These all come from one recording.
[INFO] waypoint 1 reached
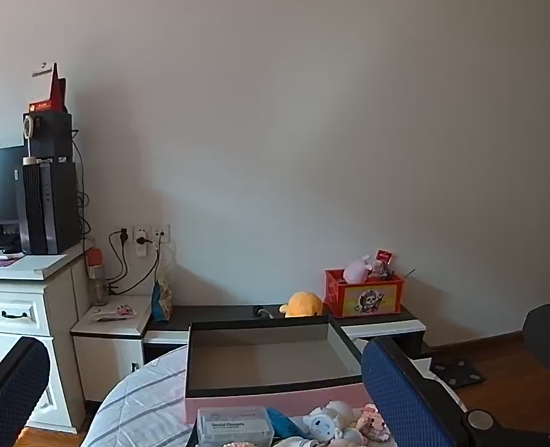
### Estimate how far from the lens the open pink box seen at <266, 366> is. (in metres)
0.63

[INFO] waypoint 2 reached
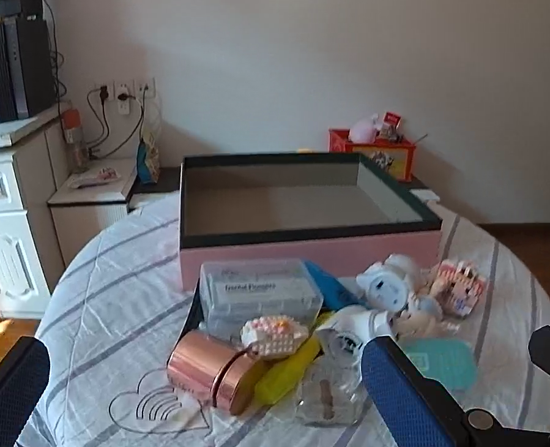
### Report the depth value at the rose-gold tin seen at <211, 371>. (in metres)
0.22

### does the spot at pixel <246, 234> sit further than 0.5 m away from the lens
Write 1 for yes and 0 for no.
0

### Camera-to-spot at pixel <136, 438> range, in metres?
0.20

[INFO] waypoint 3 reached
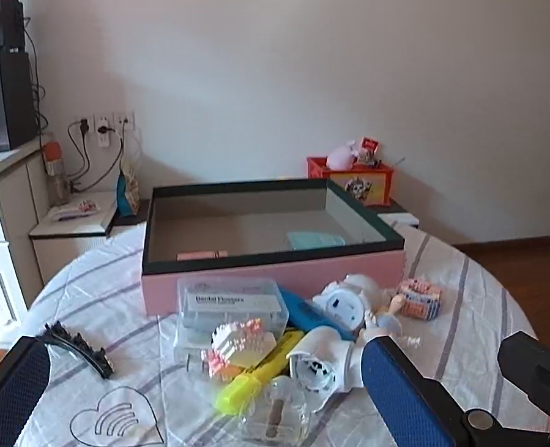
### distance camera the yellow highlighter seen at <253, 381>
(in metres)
0.26

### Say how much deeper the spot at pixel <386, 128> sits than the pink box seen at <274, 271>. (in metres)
1.31

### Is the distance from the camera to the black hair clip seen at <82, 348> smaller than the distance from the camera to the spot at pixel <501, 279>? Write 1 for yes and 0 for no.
1

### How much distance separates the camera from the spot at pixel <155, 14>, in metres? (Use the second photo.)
1.27

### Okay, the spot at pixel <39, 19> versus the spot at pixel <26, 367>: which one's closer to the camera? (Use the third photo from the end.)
spot at pixel <26, 367>

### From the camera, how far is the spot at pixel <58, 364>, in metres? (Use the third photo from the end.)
1.16

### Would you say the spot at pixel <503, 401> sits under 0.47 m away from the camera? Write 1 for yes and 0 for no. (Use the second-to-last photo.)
1

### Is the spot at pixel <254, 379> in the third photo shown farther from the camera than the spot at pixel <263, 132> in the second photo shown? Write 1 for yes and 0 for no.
0

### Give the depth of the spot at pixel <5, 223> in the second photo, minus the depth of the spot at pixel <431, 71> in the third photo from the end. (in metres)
-0.76

